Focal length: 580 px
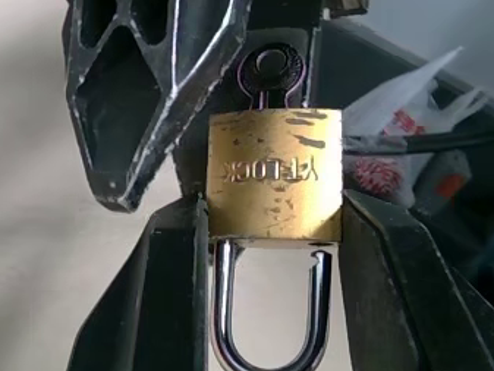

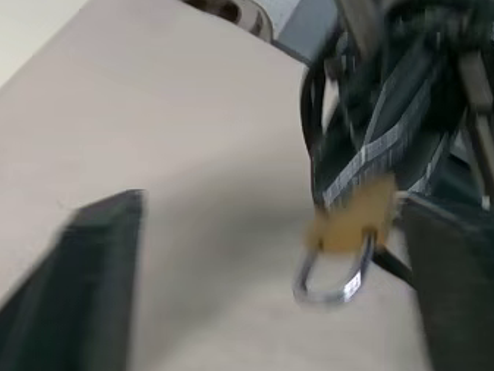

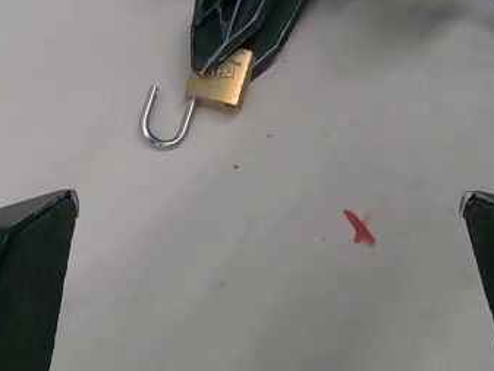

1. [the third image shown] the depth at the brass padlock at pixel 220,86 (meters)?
0.222 metres
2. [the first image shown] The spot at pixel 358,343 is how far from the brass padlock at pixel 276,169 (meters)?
0.030 metres
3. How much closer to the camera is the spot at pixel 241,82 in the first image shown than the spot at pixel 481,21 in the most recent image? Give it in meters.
0.132 metres
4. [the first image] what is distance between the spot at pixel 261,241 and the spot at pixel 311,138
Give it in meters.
0.019 metres
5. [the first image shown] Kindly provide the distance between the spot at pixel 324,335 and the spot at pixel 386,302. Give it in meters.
0.015 metres
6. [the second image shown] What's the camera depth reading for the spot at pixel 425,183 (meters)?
0.180 metres
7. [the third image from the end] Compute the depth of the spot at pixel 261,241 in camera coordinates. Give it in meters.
0.095 metres
